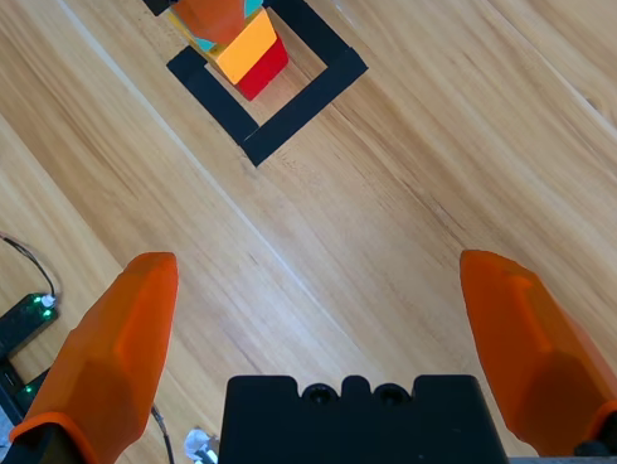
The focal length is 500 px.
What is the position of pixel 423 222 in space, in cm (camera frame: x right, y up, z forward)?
(7.6, 0.6, 32.8)

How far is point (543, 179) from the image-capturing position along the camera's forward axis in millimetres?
321

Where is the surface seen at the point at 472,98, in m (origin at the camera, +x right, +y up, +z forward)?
(0.109, 0.088, 0.330)

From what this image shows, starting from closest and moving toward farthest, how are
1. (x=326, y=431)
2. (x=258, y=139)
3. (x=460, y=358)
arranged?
(x=326, y=431), (x=460, y=358), (x=258, y=139)

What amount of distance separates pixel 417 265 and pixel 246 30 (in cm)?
17.8

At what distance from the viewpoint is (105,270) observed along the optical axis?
351 millimetres

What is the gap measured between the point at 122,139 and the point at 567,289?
0.320 meters

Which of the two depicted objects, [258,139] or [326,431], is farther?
[258,139]

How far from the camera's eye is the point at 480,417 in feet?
0.249

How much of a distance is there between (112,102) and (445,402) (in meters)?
0.348

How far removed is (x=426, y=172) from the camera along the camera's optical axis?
33.0 centimetres

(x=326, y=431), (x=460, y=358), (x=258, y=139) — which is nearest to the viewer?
(x=326, y=431)

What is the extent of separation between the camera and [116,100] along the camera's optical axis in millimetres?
359

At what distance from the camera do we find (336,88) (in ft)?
1.119

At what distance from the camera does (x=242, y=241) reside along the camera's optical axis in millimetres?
341

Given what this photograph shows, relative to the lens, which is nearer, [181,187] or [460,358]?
[460,358]

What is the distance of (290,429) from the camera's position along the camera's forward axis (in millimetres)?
74

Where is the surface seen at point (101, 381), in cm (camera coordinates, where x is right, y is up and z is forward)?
(-4.1, -3.0, 9.6)

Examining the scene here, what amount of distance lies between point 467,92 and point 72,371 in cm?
30.6

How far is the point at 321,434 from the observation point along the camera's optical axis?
0.073 m

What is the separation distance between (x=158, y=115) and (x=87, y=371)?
290 millimetres

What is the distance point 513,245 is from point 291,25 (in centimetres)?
21.2
